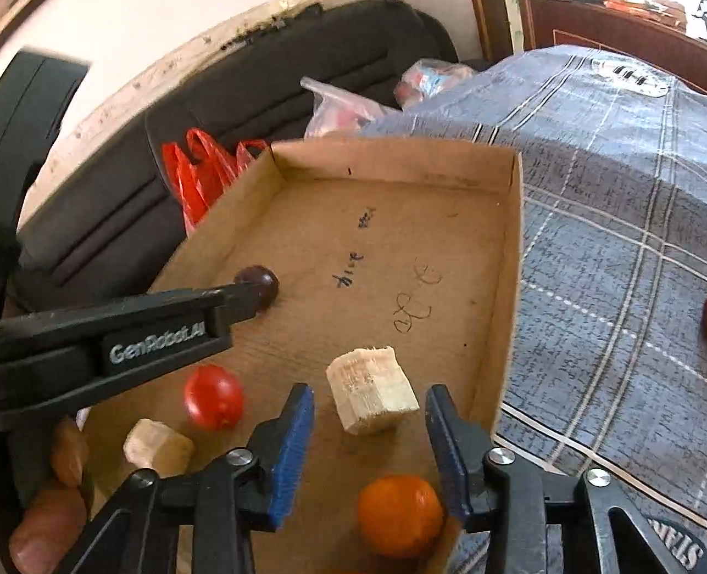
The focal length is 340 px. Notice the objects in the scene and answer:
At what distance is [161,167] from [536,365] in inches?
41.36

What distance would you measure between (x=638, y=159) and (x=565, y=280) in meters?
0.169

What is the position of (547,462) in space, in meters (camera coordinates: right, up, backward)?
(0.082, -0.074, -0.112)

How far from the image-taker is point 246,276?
0.638 feet

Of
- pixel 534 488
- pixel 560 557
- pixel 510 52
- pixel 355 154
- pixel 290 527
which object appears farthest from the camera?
pixel 510 52

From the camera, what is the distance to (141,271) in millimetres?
963

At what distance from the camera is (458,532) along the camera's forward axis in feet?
0.272

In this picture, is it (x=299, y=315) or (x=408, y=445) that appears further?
(x=299, y=315)

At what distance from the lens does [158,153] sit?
2.757ft

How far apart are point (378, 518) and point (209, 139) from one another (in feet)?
3.109

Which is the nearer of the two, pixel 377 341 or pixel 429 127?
pixel 377 341

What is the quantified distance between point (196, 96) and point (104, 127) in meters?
0.434

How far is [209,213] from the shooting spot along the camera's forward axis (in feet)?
0.754

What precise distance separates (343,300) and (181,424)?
0.122 meters

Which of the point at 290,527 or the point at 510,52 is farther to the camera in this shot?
the point at 510,52

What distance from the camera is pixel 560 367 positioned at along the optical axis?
0.137 meters

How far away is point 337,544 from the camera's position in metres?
0.113

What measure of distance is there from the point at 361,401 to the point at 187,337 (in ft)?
0.238

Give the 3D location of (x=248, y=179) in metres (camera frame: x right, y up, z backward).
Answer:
(-0.086, 0.088, -0.257)

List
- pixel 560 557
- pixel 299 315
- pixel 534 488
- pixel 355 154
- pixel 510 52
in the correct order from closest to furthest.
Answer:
pixel 534 488 → pixel 560 557 → pixel 299 315 → pixel 355 154 → pixel 510 52

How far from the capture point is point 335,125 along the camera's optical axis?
79.5 centimetres

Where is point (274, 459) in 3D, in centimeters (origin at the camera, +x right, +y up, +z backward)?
(-2.0, -4.2, -7.5)

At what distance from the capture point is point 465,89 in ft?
1.088
